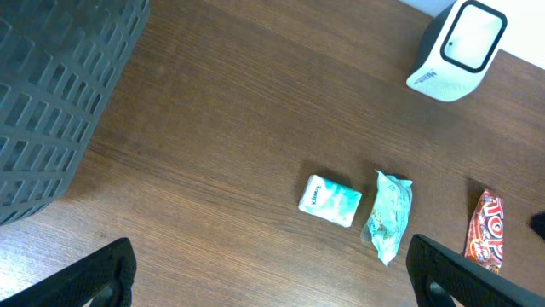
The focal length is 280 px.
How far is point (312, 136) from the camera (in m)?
0.423
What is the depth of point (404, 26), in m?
0.468
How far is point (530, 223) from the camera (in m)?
0.460
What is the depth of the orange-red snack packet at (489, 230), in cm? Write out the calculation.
True span: about 5.4 cm
Opposite edges: (469, 227), (503, 233)
Apparent span = sqrt((503 - 469)^2 + (233 - 227)^2) = 35 px
Distance = focal length * true span / apparent span = 280 * 5.4 / 35 = 43.2 cm
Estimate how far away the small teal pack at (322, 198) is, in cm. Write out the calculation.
True span: about 7.6 cm
Opposite edges: (304, 191), (355, 211)
Apparent span = sqrt((355 - 304)^2 + (211 - 191)^2) = 55 px
Distance = focal length * true span / apparent span = 280 * 7.6 / 55 = 38.7 cm
